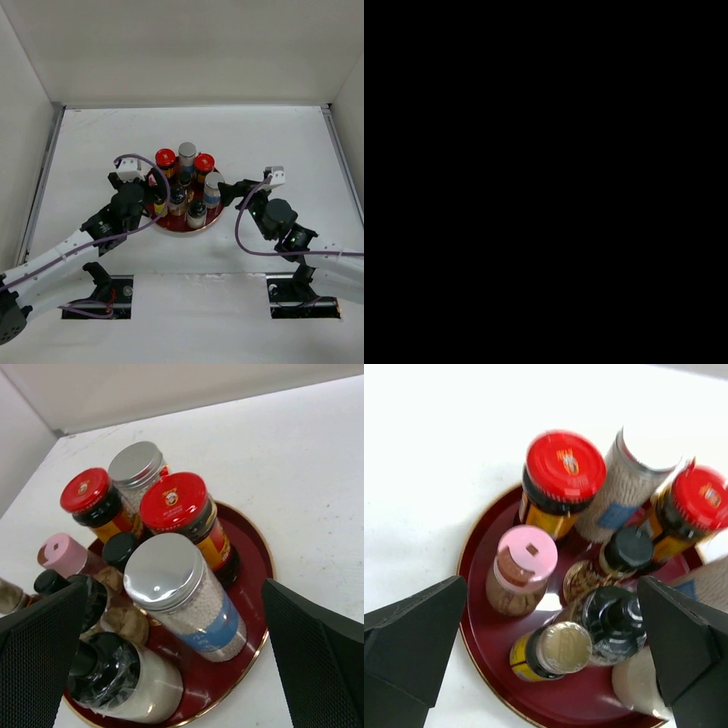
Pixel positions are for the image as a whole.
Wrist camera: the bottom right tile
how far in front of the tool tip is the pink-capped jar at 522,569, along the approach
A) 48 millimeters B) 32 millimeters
A) 48 millimeters
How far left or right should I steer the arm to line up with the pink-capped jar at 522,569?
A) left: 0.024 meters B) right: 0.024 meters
A) left: 0.024 meters
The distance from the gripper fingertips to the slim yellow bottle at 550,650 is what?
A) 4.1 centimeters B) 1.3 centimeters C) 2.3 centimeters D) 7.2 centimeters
A) 4.1 centimeters
